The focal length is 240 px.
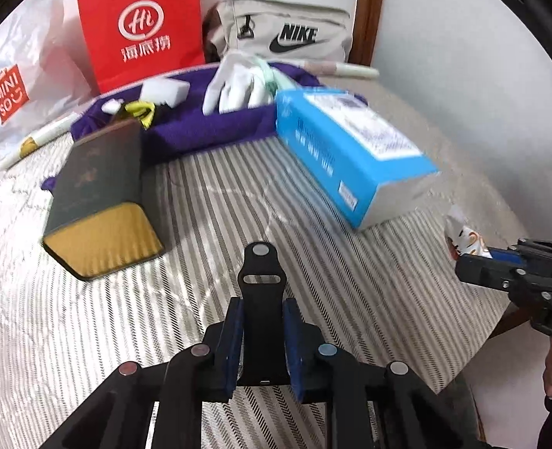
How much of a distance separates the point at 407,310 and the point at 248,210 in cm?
15.1

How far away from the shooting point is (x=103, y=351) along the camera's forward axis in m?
0.11

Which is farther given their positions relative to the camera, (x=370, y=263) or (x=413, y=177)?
(x=370, y=263)

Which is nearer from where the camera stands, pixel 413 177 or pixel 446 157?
pixel 413 177

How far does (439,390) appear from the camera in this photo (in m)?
0.11

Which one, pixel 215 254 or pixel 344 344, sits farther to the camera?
pixel 215 254

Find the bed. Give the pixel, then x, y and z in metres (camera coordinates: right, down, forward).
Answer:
(227, 216), at (-0.039, -0.007, 0.189)

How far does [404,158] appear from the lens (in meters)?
0.16

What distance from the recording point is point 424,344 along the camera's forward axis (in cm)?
13.7

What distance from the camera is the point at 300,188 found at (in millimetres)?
216

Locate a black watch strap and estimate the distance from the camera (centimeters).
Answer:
(261,285), 13.1 centimeters

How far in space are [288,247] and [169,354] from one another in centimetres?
11.3

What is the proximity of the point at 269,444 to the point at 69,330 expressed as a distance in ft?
0.54

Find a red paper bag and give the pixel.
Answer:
(142,29)

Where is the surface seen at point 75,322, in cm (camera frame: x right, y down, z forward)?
(-15.2, 7.1, 12.0)

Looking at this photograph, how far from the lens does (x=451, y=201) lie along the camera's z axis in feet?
0.78

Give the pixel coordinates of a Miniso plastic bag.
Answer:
(15, 91)

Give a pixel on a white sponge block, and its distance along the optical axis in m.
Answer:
(163, 90), 0.250 m

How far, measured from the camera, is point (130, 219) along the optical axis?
0.12 m

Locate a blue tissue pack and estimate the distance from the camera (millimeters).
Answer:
(350, 150), 161 millimeters

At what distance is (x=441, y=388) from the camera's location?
115 millimetres

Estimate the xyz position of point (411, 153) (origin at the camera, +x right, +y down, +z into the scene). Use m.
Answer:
(0.115, -0.062, 0.172)

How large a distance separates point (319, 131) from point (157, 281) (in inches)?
6.69
